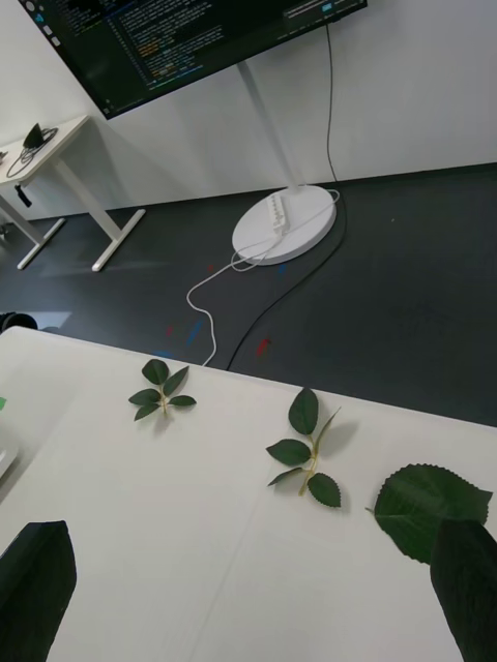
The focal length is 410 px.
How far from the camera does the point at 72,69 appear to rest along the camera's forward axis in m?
1.604

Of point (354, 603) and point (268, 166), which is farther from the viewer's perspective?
point (268, 166)

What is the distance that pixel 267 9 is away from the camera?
1.367 meters

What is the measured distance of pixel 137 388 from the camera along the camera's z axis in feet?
2.270

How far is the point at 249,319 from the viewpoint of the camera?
1799mm

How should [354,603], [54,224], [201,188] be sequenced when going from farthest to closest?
[54,224] → [201,188] → [354,603]

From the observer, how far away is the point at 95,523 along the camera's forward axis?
55.8 centimetres

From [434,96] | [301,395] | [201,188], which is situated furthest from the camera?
[201,188]

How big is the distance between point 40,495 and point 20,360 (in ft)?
1.310

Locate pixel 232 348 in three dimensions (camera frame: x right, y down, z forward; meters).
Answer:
(-0.047, 0.067, 1.745)

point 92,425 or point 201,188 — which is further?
point 201,188

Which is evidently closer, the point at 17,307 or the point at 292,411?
the point at 292,411

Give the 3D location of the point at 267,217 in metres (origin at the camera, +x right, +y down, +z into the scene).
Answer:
(0.126, -0.596, 2.109)

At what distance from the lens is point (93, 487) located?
0.599 m

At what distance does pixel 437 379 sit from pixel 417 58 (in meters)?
1.170

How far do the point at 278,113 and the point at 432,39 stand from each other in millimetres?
688

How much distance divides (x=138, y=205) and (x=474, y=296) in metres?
2.394

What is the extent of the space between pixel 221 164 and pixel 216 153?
70mm

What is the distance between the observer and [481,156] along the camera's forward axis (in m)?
1.672

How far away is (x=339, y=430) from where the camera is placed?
485mm

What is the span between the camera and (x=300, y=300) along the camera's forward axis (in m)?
1.721

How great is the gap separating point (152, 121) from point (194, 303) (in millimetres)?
1080

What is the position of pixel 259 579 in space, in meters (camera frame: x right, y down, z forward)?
(0.017, 0.259, 0.423)
